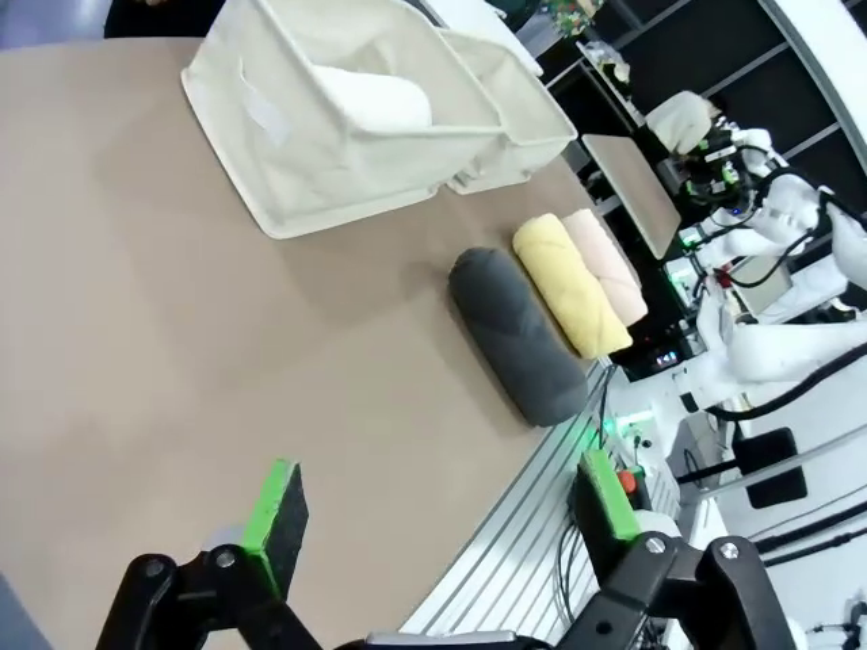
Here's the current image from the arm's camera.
Query: In a horizontally flipped print of this photo, which half, right or left, should you tell a friend to check for the yellow towel located at (573,294)?
Result: left
Query: Should a planner that only sees the left half of the picture be able to grasp the yellow towel located at (573,294)?
Result: no
